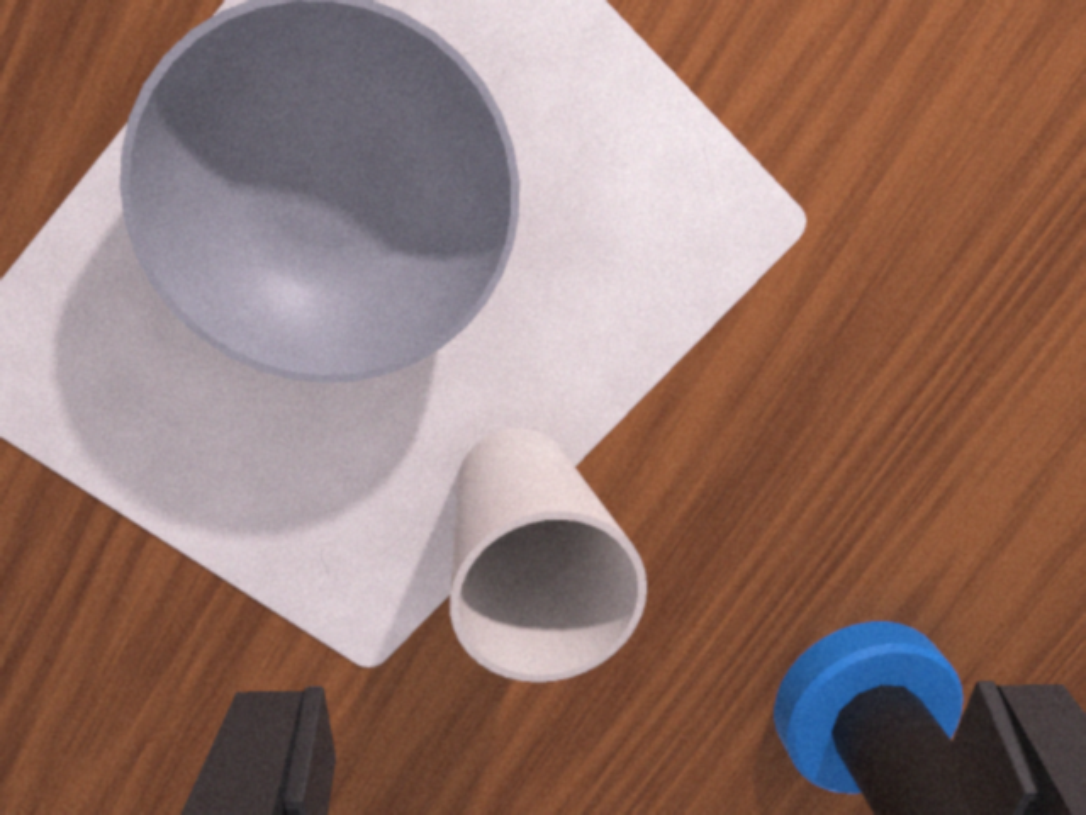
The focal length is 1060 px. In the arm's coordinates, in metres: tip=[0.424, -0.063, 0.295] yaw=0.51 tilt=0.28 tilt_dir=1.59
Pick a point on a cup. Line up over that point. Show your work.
Cup: pixel (538, 571)
Spot straight below the gripper: (444, 187)
Offset right in the picture ≈ 0.032 m
Offset up in the picture ≈ -0.152 m
Picture right, in the arm's axes = (cos(yaw), sin(yaw)) = (cos(0.51), sin(0.51)) = (0.873, 0.488)
Picture up, in the arm's axes = (-sin(yaw), cos(yaw)) = (-0.488, 0.873)
Move = offset right × picture right + offset up × picture up = 0.032 × (0.873, 0.488) + (-0.152) × (-0.488, 0.873) = (0.102, -0.117) m
Goal = tip + move = (0.424, -0.063) + (0.102, -0.117) = (0.526, -0.180) m
Length of the move = √(0.102² + (-0.117)²) = 0.155 m
Lined up before moving (within 0.02 m)? 0.155 ≥ 0.02, so no
